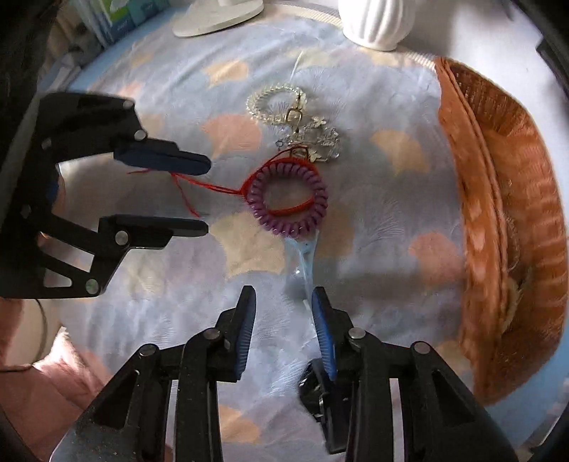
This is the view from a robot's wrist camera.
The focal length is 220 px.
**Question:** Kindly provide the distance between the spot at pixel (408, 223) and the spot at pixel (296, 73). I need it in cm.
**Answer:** 17.7

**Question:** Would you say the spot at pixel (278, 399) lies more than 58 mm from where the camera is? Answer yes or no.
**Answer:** yes

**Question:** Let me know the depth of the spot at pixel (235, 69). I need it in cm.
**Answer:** 18.1

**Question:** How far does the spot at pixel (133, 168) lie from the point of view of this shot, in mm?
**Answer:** 163

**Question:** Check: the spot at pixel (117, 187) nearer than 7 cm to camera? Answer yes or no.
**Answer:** no

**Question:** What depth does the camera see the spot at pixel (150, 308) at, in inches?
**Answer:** 5.5

